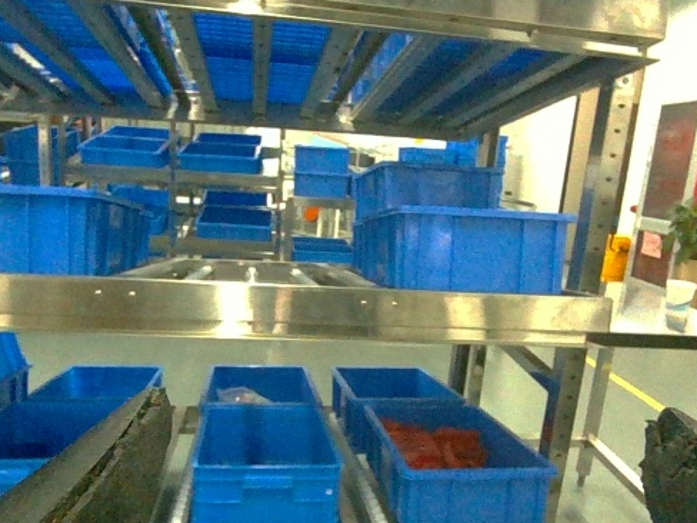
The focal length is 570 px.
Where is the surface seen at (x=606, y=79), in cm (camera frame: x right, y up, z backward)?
(50.4, 35.7, -114.7)

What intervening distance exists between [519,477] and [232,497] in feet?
2.008

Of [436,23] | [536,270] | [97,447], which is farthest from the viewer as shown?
[536,270]

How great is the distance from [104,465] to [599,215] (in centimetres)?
120.4

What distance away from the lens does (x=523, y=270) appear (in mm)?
1134

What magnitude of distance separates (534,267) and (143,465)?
1.123 metres

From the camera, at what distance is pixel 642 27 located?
0.978 meters

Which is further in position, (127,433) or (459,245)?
(459,245)

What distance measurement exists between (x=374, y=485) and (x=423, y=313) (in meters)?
0.558

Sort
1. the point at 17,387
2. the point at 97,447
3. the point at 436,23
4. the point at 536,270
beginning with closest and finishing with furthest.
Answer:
the point at 97,447, the point at 436,23, the point at 536,270, the point at 17,387

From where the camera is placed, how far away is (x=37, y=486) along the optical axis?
7.1 cm

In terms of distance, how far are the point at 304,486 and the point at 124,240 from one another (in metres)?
0.658

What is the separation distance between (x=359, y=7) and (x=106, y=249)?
648 millimetres

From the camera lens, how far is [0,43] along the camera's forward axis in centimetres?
117.0

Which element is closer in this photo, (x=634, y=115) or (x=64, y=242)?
(x=64, y=242)

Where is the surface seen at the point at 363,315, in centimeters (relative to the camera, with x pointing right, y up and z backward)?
(2.6, -9.9, -103.2)

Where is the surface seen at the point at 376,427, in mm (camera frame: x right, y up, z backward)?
(68, -422, -1414)

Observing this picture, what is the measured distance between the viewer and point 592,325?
1136 millimetres

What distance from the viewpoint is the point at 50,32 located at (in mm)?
1091

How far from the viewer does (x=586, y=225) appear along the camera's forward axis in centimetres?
116.4

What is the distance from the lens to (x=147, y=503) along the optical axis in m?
0.091

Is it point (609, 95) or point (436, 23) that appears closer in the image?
point (436, 23)

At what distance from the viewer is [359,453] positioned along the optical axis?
1.557m
